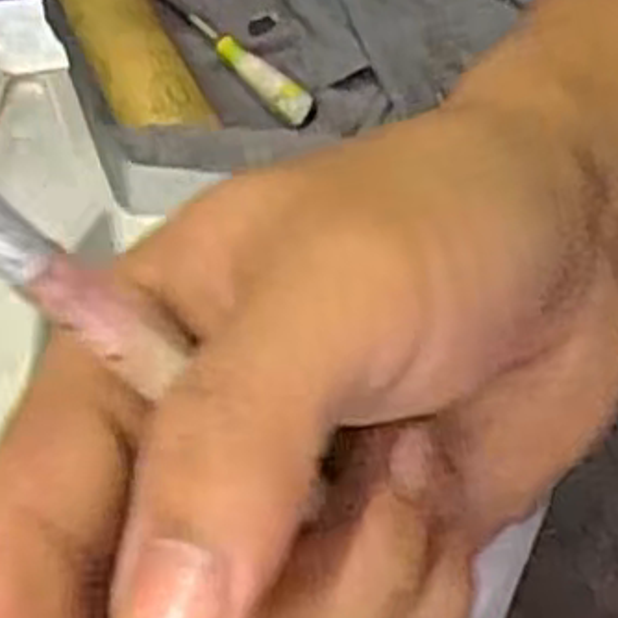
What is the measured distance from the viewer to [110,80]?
0.92 meters

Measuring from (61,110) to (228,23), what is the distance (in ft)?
2.39

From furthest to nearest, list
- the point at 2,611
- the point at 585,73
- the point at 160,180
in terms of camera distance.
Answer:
the point at 160,180 > the point at 585,73 > the point at 2,611

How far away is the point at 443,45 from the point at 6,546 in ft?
2.92

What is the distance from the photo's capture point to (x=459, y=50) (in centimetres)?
102.0

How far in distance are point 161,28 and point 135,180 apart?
649 millimetres

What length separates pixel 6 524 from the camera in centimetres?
15.9

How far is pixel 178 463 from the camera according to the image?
0.15 meters

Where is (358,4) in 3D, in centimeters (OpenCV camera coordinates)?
(4.1, -25.6, 101.1)

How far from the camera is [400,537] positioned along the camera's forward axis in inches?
7.19

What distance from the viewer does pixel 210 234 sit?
0.610 ft

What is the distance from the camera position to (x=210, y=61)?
40.45 inches

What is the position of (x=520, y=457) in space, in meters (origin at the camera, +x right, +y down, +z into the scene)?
(0.036, 0.025, 0.210)

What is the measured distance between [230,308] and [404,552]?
0.04 meters

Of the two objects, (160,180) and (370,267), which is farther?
(160,180)

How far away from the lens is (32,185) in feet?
1.21

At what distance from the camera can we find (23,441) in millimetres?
168

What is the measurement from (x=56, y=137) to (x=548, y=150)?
0.22m

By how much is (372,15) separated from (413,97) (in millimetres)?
82

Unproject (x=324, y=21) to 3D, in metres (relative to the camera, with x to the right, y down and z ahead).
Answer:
(0.013, -0.241, 1.006)

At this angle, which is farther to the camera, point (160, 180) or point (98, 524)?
point (160, 180)

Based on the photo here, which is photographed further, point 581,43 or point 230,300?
point 581,43

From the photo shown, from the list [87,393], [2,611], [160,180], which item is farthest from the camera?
[160,180]
